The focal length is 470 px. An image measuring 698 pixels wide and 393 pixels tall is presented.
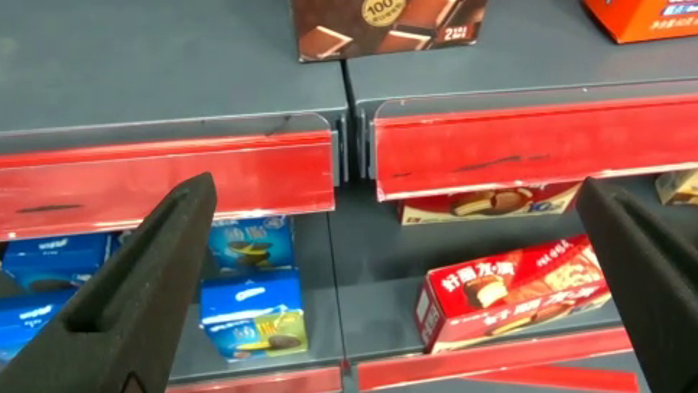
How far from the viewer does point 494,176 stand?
0.216 meters

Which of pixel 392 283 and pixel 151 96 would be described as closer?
pixel 151 96

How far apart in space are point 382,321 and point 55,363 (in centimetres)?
49.0

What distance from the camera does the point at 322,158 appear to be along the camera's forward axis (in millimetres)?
205

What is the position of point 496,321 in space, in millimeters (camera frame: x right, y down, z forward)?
(151, 128, 475)

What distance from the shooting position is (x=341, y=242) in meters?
0.593

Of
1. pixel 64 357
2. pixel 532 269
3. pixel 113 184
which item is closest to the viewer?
pixel 64 357

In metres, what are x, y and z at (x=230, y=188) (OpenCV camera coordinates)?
(-0.051, -0.003, 0.208)

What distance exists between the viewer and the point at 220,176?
20.5 cm

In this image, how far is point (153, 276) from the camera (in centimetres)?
8.7

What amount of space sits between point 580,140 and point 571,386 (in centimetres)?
47.5

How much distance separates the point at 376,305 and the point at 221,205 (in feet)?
1.213

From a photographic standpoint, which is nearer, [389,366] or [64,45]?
[64,45]

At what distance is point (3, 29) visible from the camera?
9.39 inches

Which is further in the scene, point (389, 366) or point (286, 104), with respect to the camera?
point (389, 366)

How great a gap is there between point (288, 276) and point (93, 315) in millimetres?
363

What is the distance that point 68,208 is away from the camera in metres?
0.205

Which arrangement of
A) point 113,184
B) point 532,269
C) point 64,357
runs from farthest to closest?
point 532,269
point 113,184
point 64,357

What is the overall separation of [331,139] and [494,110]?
7.2cm

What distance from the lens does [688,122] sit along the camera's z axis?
0.212 meters

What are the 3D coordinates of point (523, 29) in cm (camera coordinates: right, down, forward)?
(8.7, -8.3, 23.3)

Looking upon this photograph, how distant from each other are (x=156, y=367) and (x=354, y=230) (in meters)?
0.517

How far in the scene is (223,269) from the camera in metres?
0.553
